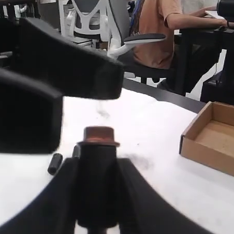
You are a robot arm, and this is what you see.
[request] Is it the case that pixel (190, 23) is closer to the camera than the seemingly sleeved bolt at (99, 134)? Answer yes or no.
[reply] No
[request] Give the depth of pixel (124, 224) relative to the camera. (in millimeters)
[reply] 99 mm
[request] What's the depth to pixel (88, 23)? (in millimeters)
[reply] 2653 mm
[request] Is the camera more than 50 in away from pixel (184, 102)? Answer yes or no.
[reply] No
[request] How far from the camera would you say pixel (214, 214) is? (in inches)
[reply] 13.7 in
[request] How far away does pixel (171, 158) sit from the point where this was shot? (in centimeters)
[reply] 44.2 cm
